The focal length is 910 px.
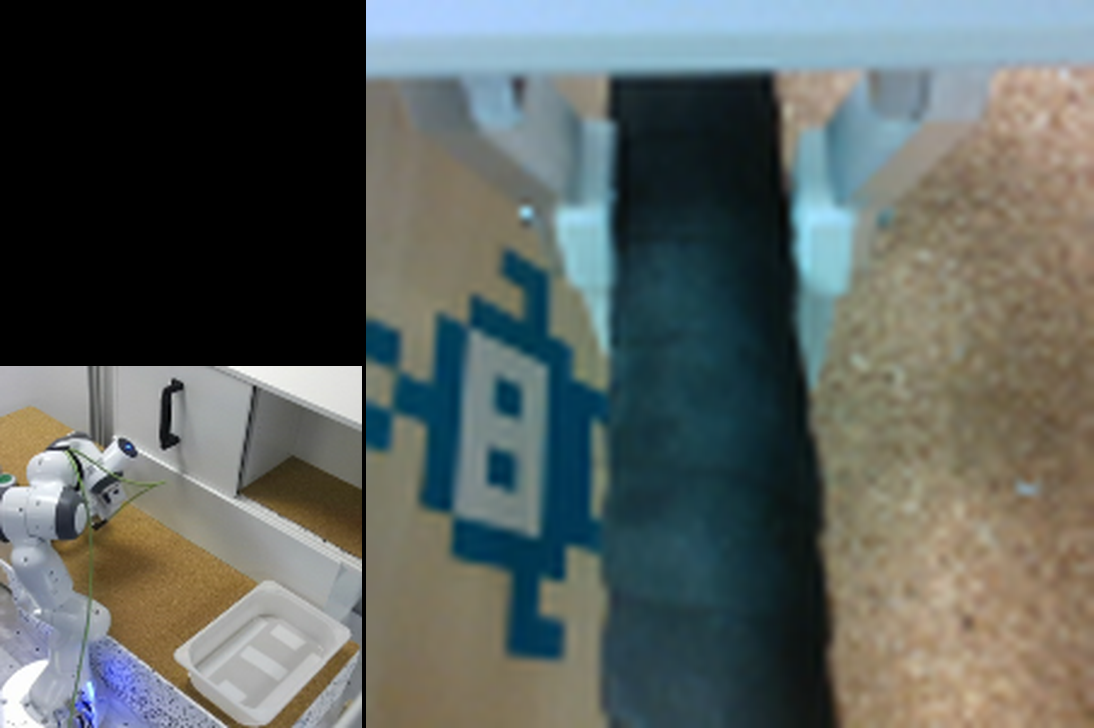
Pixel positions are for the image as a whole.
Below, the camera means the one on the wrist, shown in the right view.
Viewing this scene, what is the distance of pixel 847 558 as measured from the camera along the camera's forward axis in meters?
0.255

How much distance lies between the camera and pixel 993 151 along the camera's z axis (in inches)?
10.78

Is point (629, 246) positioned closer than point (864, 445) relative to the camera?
Yes

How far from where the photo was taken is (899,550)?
25.1 centimetres

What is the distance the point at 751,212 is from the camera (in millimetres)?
146

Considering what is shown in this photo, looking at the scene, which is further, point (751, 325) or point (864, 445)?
point (864, 445)

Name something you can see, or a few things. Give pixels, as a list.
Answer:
- dark vertical strip [708, 437]

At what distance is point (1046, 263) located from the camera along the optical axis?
0.261 m

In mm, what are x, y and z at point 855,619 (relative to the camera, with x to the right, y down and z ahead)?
(32, 70, 249)

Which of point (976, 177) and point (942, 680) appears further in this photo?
point (976, 177)

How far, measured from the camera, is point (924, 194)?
276mm

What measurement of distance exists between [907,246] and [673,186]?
14.3 cm

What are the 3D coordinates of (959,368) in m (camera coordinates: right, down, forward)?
(0.063, 0.001, 0.260)

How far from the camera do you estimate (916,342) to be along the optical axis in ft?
0.872

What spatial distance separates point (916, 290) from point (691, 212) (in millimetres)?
141

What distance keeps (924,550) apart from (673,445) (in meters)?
0.142

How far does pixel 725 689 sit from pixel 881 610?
0.465 ft

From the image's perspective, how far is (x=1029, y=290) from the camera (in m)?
0.260
